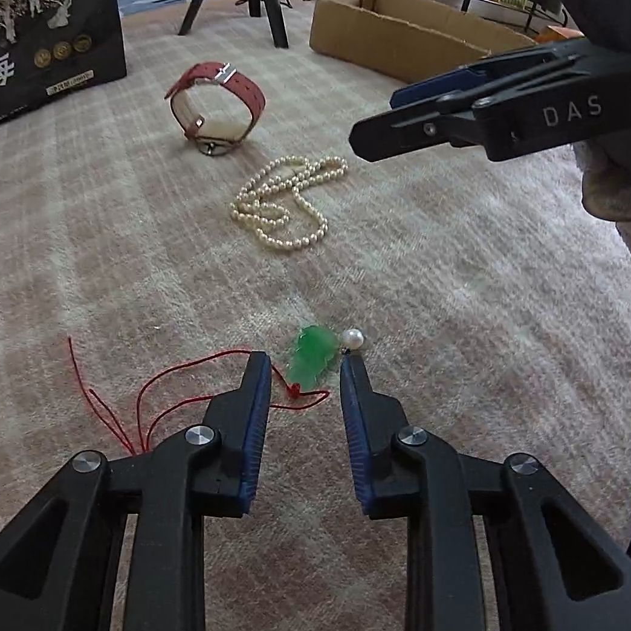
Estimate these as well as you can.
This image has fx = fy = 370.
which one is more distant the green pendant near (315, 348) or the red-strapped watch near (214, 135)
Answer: That's the red-strapped watch.
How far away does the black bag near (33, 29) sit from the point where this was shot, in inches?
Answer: Its depth is about 8.2 inches.
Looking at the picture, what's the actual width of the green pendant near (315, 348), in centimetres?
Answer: Something like 1.6 centimetres.
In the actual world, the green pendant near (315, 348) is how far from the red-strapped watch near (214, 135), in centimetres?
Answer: 15.1 centimetres
